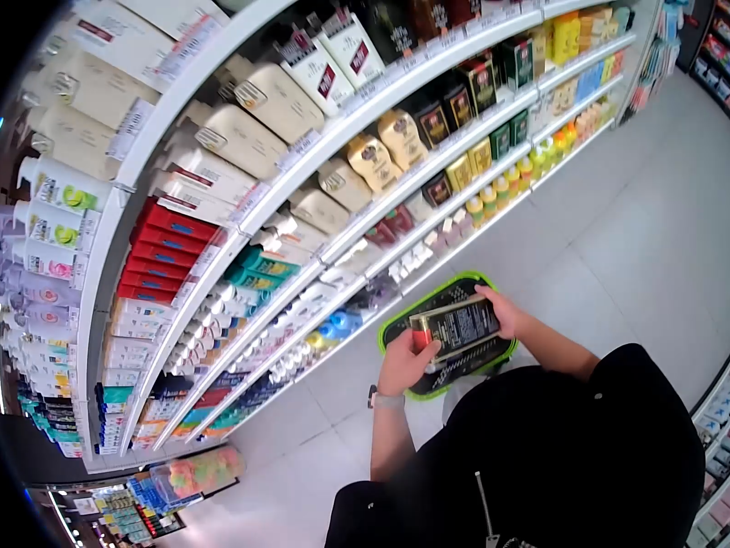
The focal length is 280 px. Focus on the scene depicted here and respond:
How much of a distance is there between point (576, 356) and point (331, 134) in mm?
602

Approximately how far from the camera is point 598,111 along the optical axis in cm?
87.1

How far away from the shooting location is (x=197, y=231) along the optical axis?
1.630 feet

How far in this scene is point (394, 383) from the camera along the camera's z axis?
439 millimetres

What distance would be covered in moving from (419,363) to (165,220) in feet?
1.74

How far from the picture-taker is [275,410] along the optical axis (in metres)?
1.62

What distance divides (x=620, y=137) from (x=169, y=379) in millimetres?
2481

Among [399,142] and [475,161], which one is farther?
[475,161]

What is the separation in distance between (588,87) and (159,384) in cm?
215.9

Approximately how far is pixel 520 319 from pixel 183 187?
2.217ft

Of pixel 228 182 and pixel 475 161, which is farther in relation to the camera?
pixel 475 161

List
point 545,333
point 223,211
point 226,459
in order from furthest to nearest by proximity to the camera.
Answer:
point 226,459 > point 223,211 > point 545,333

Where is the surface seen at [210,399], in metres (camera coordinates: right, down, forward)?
(-0.837, 0.644, 1.211)

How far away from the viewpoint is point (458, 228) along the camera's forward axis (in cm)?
118.4

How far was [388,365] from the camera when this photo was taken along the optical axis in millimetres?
464

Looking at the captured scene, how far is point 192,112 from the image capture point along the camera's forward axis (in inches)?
13.06

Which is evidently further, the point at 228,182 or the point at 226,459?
the point at 226,459

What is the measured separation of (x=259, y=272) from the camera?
0.75 metres

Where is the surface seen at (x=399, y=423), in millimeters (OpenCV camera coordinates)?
(55, 263, 444)

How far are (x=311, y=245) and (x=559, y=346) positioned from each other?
2.130ft

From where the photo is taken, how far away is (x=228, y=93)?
1.219 ft

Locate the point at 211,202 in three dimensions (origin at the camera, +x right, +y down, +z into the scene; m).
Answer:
(-0.300, -0.136, 0.471)

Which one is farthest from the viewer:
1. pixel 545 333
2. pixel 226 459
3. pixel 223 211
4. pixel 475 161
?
pixel 226 459
